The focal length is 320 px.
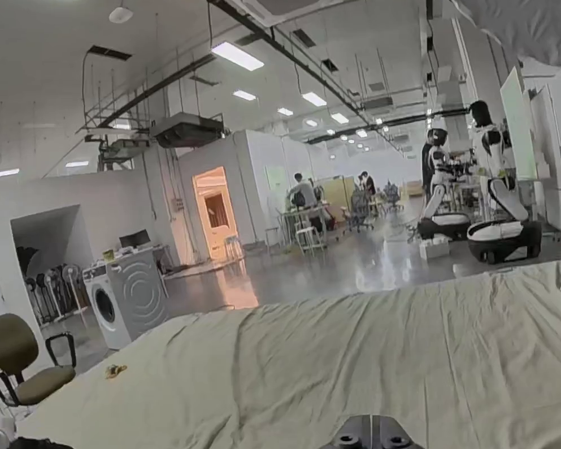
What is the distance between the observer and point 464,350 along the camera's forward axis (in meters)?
0.581

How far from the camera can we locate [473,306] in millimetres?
776

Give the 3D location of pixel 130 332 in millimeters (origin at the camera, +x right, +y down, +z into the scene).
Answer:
(-1421, 895, 2677)

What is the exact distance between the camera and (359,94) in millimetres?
8312

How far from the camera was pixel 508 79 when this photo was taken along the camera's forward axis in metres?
3.239

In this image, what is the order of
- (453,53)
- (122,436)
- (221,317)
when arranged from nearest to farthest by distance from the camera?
1. (122,436)
2. (221,317)
3. (453,53)

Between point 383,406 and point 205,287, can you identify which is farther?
point 205,287

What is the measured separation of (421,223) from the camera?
3.966m

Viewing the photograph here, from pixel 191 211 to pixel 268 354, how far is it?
8123 mm

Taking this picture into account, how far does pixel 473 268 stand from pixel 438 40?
20.751 ft

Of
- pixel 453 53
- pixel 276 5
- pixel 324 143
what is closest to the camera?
pixel 276 5

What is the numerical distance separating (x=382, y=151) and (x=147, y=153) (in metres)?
6.192

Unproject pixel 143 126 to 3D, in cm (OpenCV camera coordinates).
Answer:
(-373.1, -264.0, 810.9)

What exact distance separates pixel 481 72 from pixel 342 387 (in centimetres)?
653.4

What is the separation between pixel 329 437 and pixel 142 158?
30.515ft

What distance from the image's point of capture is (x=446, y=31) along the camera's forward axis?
5.934 m

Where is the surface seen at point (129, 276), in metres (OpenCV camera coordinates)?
(-1.422, 0.417, 2.813)

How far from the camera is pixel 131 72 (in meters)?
7.175

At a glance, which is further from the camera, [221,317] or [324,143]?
[324,143]

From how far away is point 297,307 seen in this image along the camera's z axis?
1243mm

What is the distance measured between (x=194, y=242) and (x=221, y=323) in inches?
299.82

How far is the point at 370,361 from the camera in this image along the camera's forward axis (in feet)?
2.187
